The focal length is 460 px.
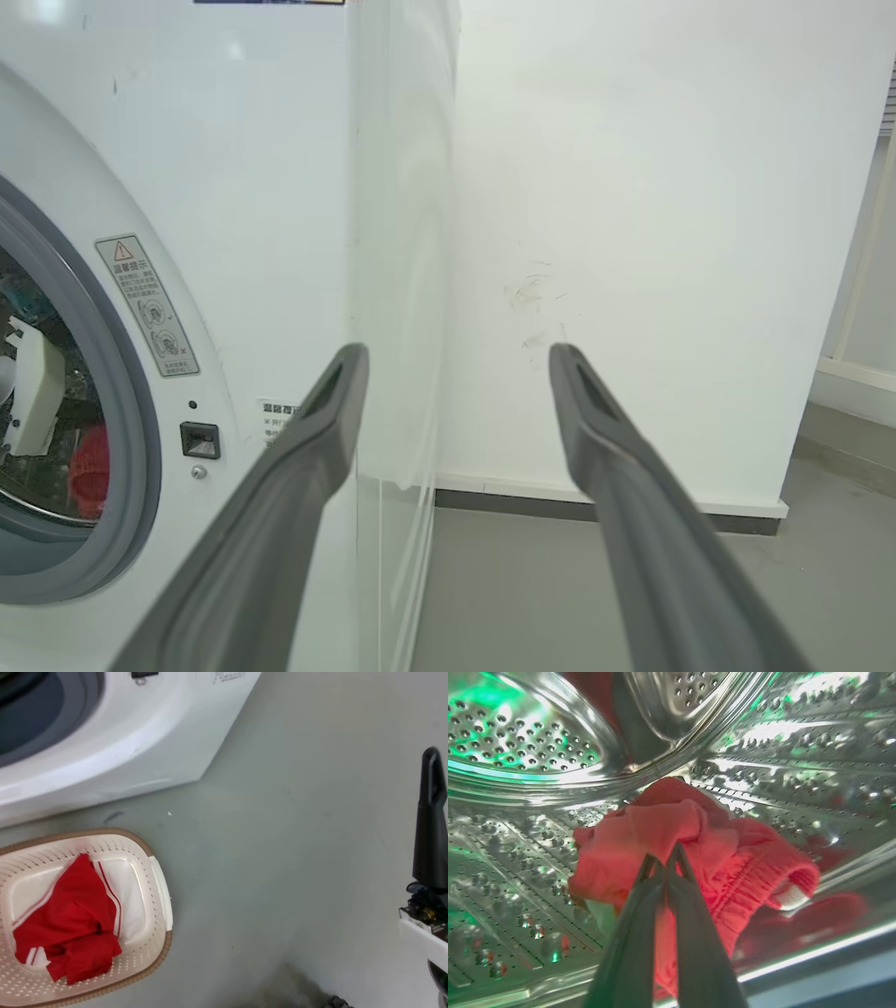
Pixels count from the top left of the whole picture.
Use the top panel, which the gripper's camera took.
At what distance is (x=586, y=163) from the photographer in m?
0.784

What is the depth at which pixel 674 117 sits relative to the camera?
0.746 metres

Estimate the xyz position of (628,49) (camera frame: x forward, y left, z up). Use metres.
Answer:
(0.727, -0.291, 0.463)

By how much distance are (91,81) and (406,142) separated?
0.561ft

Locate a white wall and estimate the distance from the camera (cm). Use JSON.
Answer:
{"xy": [651, 233], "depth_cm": 80.1}

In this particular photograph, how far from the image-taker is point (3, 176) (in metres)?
0.241

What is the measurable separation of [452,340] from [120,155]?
0.720m

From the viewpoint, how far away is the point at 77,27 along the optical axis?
0.653 feet

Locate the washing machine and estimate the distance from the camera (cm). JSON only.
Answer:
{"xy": [249, 187], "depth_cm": 21.1}

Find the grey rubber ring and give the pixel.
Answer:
(127, 400)

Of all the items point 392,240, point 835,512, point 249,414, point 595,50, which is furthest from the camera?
point 835,512

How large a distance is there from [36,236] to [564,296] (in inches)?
29.51

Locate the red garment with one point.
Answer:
(88, 470)

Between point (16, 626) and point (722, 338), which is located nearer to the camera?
point (16, 626)

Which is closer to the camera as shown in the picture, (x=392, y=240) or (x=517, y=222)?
(x=392, y=240)

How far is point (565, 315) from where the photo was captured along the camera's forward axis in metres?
0.862

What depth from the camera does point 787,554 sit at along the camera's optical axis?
885 mm

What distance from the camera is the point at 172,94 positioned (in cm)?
20.3

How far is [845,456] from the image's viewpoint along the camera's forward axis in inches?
44.28

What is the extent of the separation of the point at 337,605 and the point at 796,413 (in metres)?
0.917

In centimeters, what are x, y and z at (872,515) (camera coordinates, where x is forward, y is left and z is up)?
(99.4, -95.7, -40.3)
